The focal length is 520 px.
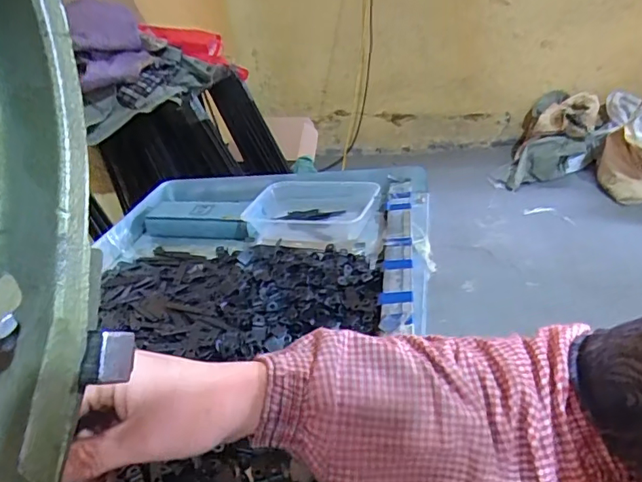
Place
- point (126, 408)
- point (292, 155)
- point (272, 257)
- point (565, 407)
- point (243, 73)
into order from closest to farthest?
point (126, 408)
point (565, 407)
point (272, 257)
point (243, 73)
point (292, 155)

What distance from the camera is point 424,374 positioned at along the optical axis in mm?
327

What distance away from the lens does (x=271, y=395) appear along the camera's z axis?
1.009 ft

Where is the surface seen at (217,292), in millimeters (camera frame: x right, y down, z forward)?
(-112, 55, 556)

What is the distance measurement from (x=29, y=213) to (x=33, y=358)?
53 millimetres

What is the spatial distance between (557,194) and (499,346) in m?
2.270

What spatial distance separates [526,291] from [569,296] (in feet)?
0.489

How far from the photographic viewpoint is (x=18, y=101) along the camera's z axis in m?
0.194

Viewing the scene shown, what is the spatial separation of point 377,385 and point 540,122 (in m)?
2.515

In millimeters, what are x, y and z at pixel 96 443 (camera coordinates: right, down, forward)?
(-123, 111, 282)

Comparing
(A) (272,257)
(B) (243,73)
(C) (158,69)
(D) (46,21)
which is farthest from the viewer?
(B) (243,73)

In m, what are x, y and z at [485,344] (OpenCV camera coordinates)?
(0.114, 0.072, 0.359)

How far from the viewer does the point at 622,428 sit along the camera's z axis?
0.296 m

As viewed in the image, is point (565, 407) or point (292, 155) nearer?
point (565, 407)

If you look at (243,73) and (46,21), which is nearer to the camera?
(46,21)

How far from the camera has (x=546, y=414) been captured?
12.74 inches

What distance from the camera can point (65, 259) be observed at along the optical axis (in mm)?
190

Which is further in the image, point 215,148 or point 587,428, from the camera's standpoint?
point 215,148

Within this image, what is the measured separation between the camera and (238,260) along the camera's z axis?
61.6 centimetres

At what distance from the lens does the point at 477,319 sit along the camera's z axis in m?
1.770

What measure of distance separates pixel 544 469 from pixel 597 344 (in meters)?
0.084

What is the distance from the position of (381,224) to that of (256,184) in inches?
8.80

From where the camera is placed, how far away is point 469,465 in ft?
1.030
